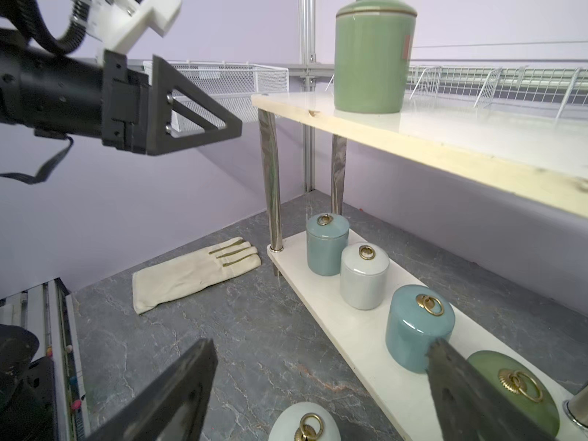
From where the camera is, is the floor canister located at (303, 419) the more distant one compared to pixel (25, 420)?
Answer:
no
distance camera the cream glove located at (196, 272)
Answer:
570mm.
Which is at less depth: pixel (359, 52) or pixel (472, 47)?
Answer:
Pixel (359, 52) is closer.
